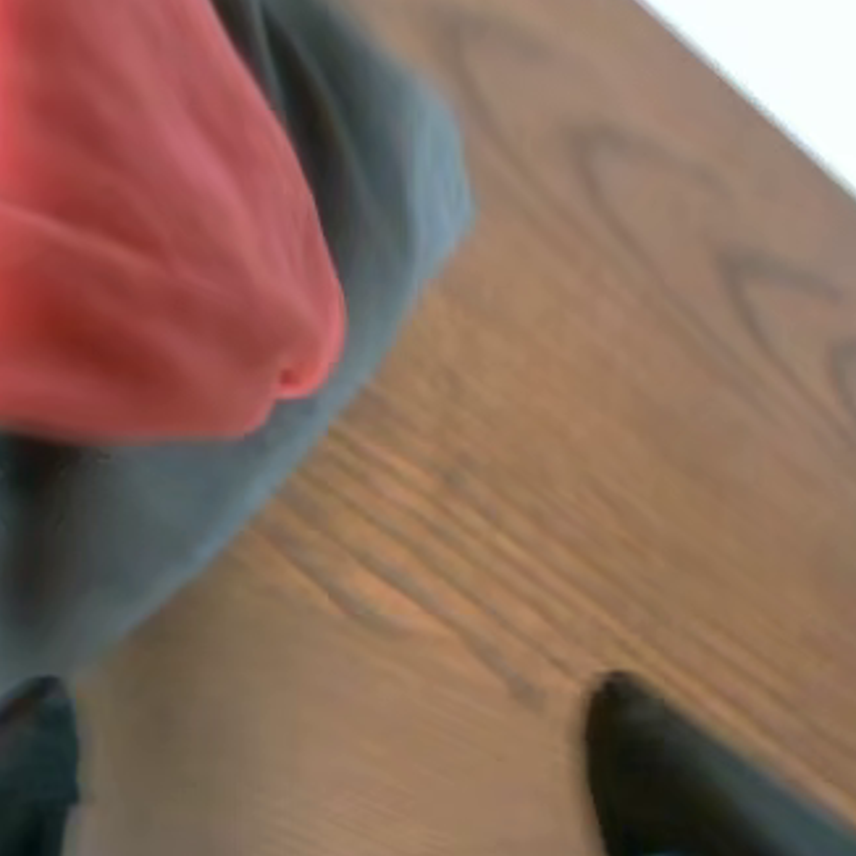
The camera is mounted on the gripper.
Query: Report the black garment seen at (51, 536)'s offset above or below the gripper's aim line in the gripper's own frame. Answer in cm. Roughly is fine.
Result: down: 4 centimetres
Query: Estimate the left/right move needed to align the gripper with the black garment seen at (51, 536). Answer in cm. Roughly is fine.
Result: left: 7 centimetres
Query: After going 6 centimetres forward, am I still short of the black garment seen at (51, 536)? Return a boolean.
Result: true
